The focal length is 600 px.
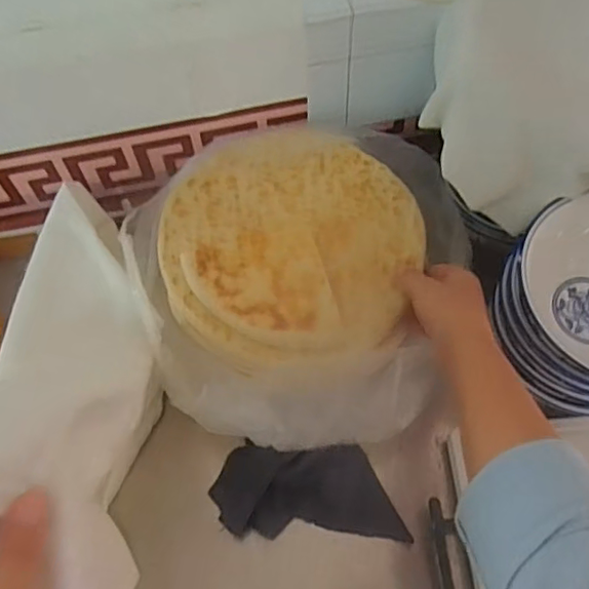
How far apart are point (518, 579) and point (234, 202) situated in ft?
1.38

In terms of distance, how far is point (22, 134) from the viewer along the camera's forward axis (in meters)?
0.62

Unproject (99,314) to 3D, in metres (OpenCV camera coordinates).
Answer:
(-0.193, 0.020, 0.597)

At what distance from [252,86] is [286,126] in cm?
6.2

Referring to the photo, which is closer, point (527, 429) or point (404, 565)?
point (527, 429)

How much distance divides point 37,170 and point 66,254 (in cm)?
12.2

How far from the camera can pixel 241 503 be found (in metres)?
0.61

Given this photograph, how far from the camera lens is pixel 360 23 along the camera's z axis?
22.78 inches

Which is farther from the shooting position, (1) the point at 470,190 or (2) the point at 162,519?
(2) the point at 162,519

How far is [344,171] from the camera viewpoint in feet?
2.04

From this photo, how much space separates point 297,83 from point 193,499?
444 mm

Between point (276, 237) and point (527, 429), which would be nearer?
point (527, 429)

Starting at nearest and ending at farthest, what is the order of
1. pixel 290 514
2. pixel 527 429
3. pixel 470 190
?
pixel 527 429 → pixel 470 190 → pixel 290 514

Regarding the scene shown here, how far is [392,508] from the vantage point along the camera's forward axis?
24.02 inches

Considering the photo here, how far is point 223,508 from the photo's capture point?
61.9cm

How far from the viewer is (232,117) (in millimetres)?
649

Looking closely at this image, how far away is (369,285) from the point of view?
57.4 centimetres

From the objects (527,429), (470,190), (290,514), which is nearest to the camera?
(527,429)

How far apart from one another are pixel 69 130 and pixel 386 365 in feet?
1.33

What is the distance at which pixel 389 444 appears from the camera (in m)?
0.65

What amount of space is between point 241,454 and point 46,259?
276 millimetres

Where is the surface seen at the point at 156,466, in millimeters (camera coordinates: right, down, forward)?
(-147, 183, 641)

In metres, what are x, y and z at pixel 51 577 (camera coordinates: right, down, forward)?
(-0.133, 0.155, 0.331)
